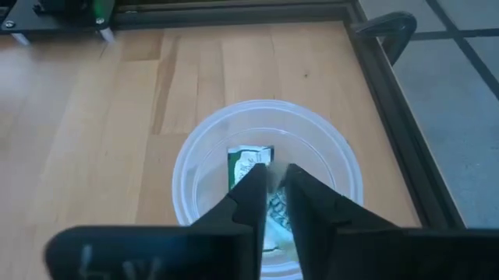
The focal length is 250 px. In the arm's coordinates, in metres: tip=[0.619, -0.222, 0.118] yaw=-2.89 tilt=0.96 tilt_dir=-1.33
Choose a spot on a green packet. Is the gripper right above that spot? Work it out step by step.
Green packet: pixel (245, 155)
Where the gripper would land: (260, 241)
Gap right in the picture ≈ -0.012 m
Gap up in the picture ≈ 0.054 m
Picture right, in the arm's axes = (cos(yaw), sin(yaw)) = (cos(-2.89), sin(-2.89)) = (-0.969, -0.249)
Picture up, in the arm's axes = (-sin(yaw), cos(yaw)) = (0.249, -0.969)
Move = gap right × picture right + gap up × picture up = -0.012 × (-0.969, -0.249) + 0.054 × (0.249, -0.969) = (0.025, -0.049) m
Target = tip + move = (0.619, -0.222) + (0.025, -0.049) = (0.644, -0.271) m
Distance to move = √(0.025² + (-0.049)²) = 0.055 m
Lined up (within 0.02 m)? 0.055 ≥ 0.02, so no
